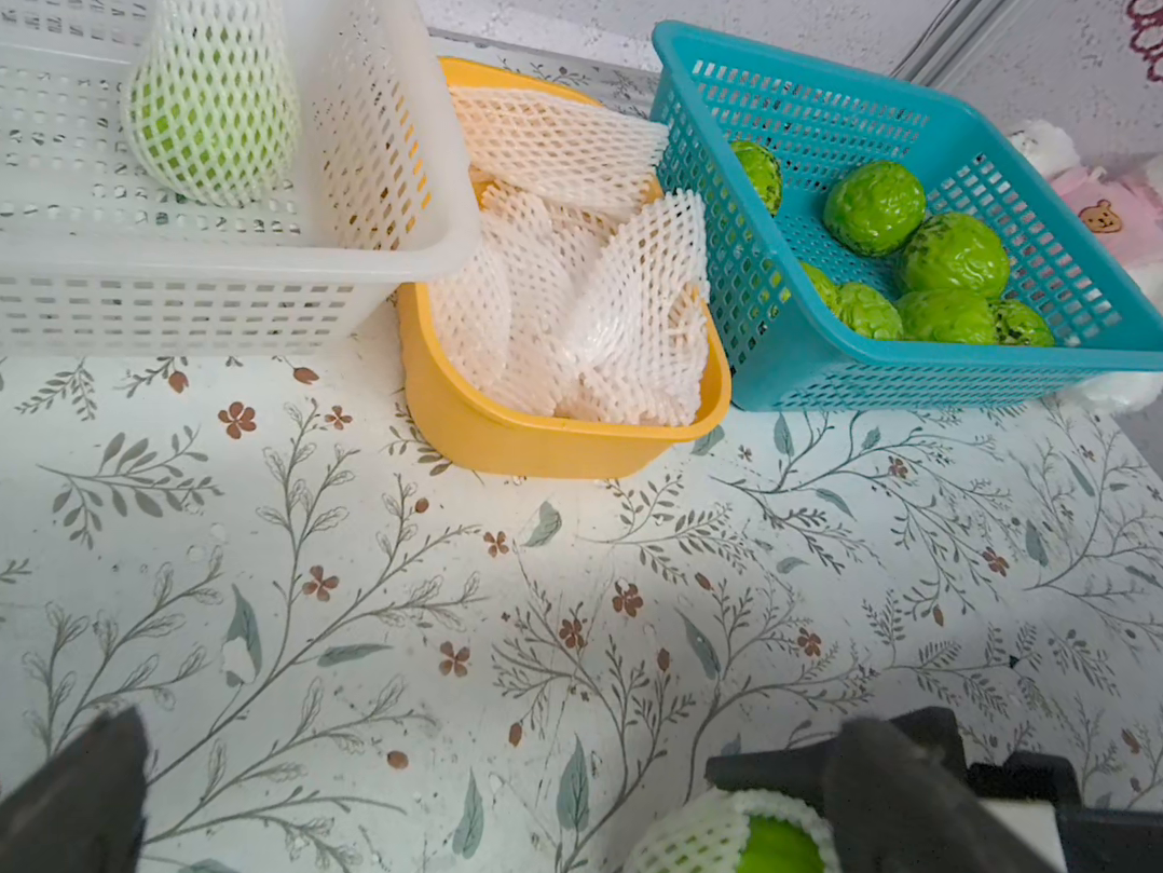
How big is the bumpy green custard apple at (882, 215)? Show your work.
Physical size ≈ 6.5 cm
Edges: (845, 178), (906, 239)
Size in the image = √((906 - 845)² + (239 - 178)²) = 86 px
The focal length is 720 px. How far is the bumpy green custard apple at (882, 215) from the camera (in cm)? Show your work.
Depth = focal length × physical size / size in the image = 720 × 6.5 / 86 = 54.4 cm
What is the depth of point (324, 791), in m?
0.254
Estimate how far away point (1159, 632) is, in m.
0.470
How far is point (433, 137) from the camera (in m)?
0.321
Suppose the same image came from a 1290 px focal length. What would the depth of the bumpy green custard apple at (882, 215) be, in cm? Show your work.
Depth = focal length × physical size / size in the image = 1290 × 6.5 / 86 = 97.5 cm
